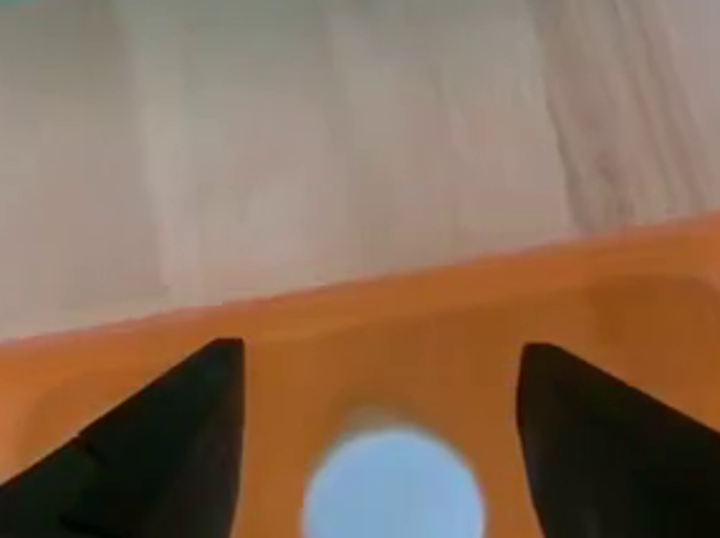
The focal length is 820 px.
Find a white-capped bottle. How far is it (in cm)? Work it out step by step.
Position in the image: (395, 521)
Opposite edges: (301, 521), (486, 521)
Span in the image = 486 - 301 = 185 px
Actual span ≈ 2.7 cm
Depth = focal length * actual span / span in the image = 820 * 2.7 / 185 = 12.0 cm
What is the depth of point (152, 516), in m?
0.07
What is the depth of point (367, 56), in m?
0.19
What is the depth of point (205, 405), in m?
0.08
